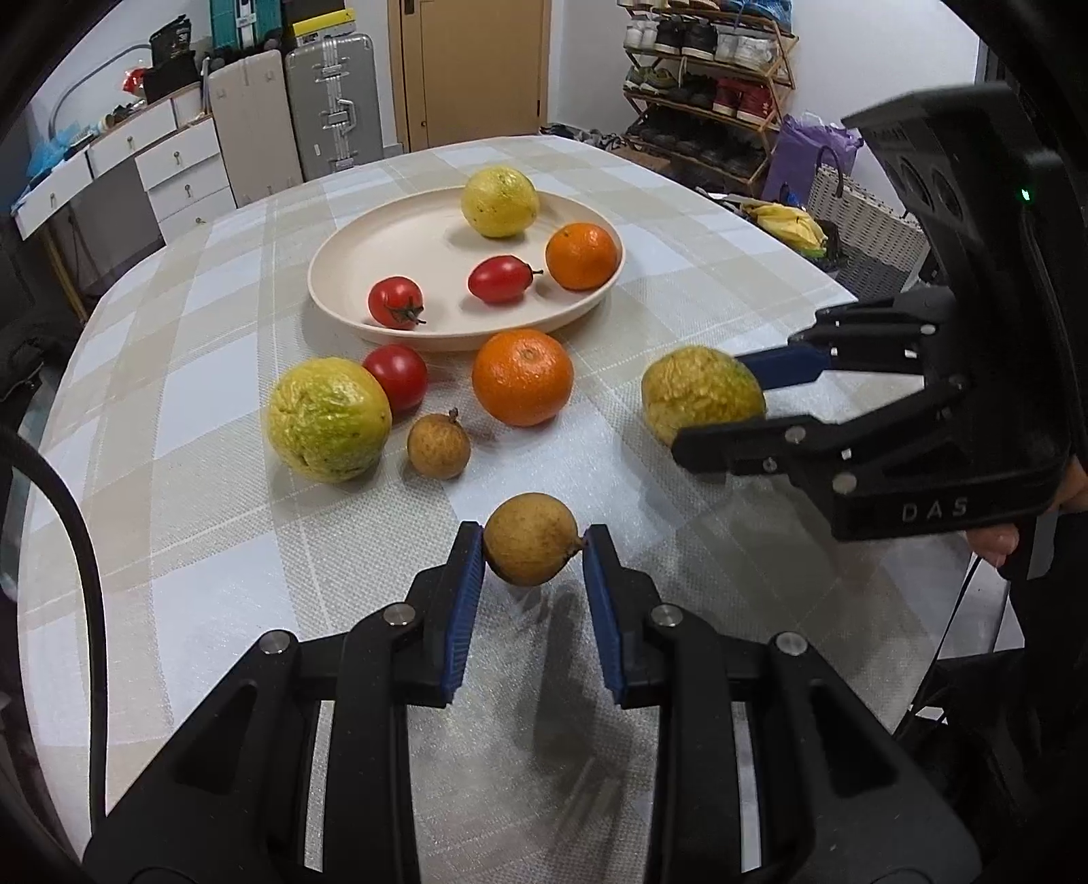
Input: A mislabeled point sits on the orange at 523,372 although it was supposed to mark the yellow-green fruit at 326,415. Is the mistake an offset to the left or right?
Output: Right.
Input: Suppose the yellow-green fruit at 326,415 got nudged directly away from the orange at 523,372. Would it move to the right or left in the image?
Output: Left.
